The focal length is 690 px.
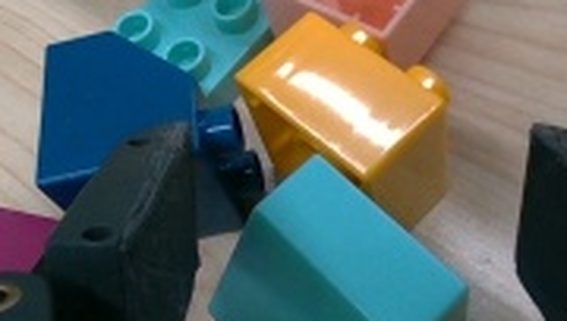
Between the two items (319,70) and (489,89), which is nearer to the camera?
(319,70)

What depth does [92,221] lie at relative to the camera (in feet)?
0.241

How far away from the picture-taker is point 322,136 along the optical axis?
10.9 centimetres

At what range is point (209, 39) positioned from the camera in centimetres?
15.2

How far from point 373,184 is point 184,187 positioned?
31 mm

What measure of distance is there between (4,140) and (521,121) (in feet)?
0.384

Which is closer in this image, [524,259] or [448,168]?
[524,259]

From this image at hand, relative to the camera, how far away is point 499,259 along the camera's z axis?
0.408ft

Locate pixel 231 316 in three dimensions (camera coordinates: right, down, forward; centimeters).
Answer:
(-0.9, 2.6, 11.6)

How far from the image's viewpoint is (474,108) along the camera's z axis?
0.141 m

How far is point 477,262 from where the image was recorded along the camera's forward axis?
125 mm

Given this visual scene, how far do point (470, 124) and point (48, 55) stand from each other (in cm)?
8.4

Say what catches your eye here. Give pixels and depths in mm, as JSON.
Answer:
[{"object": "teal studded brick", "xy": [212, 4], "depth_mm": 151}, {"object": "dark blue brick", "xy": [111, 108], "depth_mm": 120}, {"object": "orange brick", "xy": [348, 114], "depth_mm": 109}, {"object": "turquoise brick", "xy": [341, 303], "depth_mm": 98}]

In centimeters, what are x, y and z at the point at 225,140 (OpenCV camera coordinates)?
(-1.0, -0.4, 11.8)

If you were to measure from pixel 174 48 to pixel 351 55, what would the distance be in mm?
49

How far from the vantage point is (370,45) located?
122 mm

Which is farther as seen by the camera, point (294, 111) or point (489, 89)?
point (489, 89)

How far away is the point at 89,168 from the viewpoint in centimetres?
11.4
